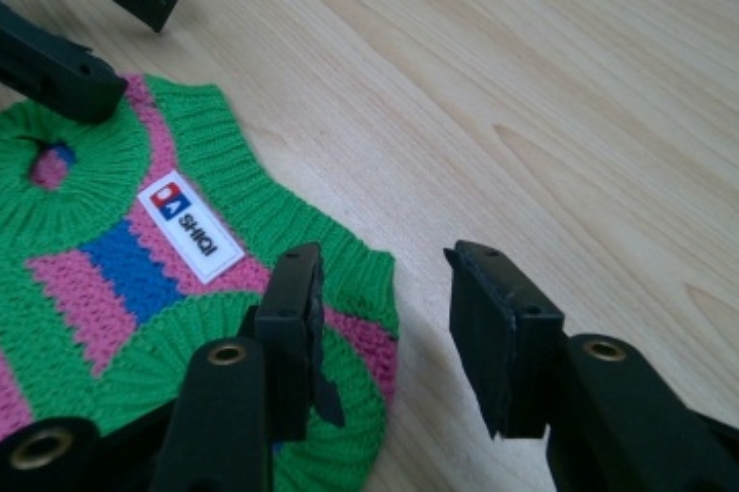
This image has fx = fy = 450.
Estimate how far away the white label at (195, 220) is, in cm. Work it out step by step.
Real span: about 1.4 cm
Opposite edges: (171, 240), (210, 210)
Span in pixels = sqrt((210 - 171)^2 + (240 - 210)^2) = 49 px
Distance = focal length * real span / span in pixels = 450 * 1.4 / 49 = 12.9 cm
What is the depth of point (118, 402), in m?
0.094
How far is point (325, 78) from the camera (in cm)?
17.1
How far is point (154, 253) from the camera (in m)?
0.129
